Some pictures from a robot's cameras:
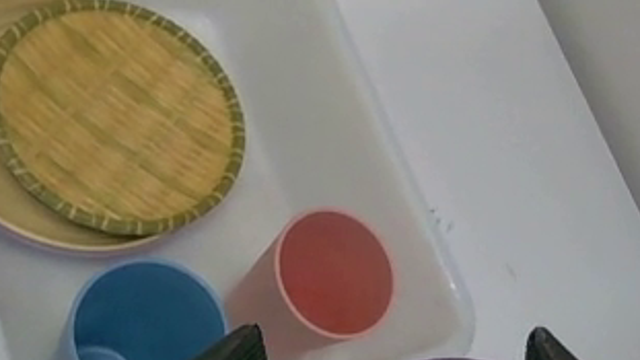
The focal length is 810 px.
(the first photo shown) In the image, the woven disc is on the left.
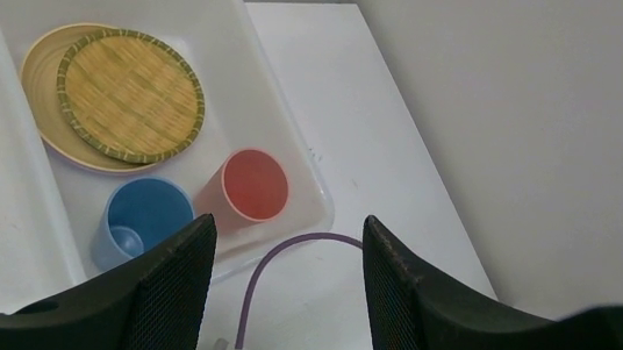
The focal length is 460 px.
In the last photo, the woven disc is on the left.
